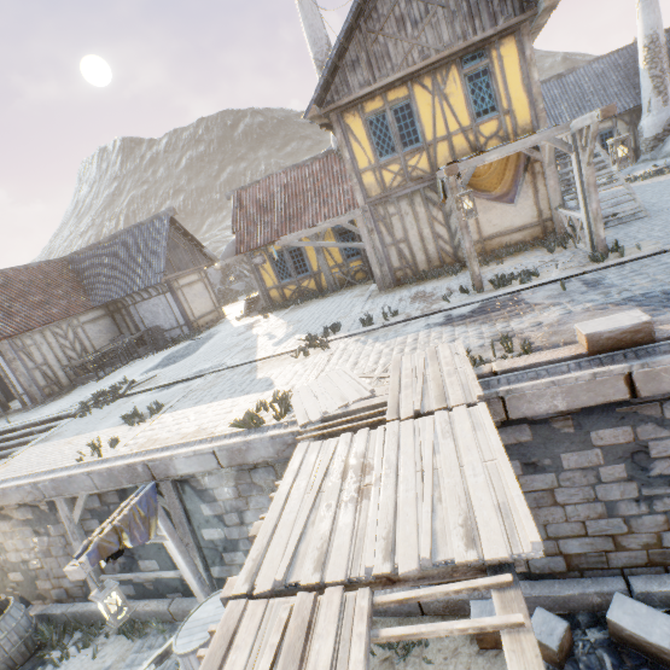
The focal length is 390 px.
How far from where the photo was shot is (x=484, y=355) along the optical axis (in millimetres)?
6098

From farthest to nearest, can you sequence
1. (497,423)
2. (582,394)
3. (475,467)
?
1. (497,423)
2. (582,394)
3. (475,467)

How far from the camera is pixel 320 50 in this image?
51.8ft

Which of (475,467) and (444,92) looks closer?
(475,467)

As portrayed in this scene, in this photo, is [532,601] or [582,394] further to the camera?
[532,601]

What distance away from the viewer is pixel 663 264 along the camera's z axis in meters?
6.88

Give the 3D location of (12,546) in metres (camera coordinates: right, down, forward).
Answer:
(-7.20, 4.73, 9.04)

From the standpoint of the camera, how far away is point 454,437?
403 centimetres

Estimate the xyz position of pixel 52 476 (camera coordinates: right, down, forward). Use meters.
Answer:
(-5.50, 2.76, 7.84)

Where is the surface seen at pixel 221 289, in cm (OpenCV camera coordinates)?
(-950, -388, 3306)

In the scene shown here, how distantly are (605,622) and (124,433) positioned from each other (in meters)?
9.43

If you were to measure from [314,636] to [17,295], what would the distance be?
70.0 feet

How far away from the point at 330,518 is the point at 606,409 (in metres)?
3.76

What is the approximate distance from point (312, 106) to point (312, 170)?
6.15 meters

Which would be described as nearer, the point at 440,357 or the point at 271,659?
the point at 271,659

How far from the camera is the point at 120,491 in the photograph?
7680 mm

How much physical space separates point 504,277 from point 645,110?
16697 mm

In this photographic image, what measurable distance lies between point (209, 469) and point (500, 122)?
38.7 ft

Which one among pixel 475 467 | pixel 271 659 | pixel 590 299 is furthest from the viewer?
pixel 590 299

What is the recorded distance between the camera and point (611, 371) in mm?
4415

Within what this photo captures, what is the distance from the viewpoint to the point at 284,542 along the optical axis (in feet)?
11.6

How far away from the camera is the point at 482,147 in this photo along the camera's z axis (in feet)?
37.3

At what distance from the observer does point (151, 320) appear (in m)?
20.2
